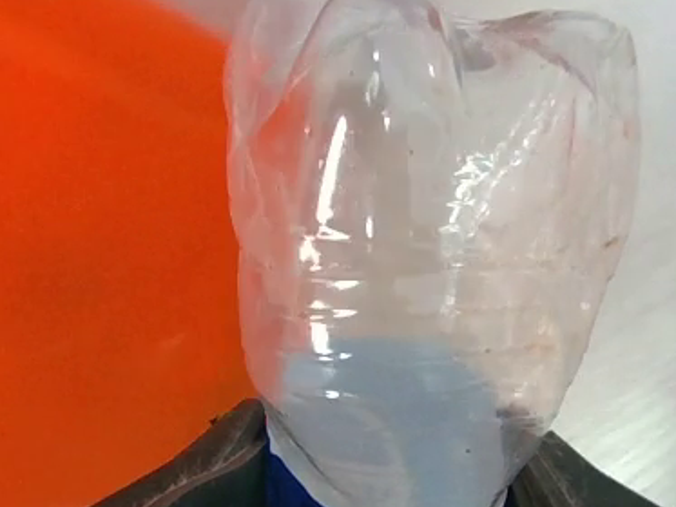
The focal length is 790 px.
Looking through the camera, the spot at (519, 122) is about 12 centimeters away.
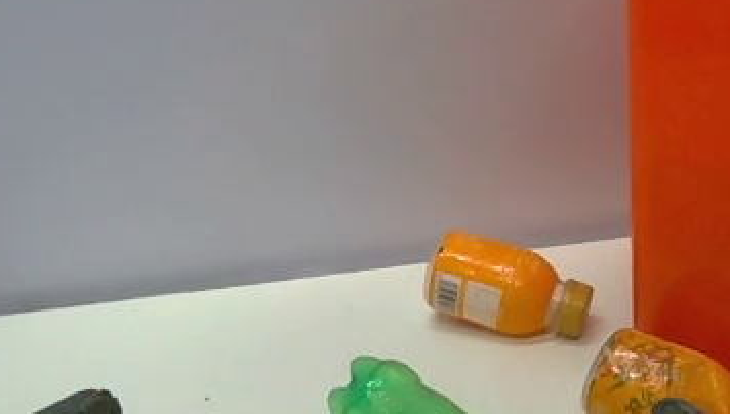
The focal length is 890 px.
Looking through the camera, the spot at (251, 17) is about 67 centimeters away.
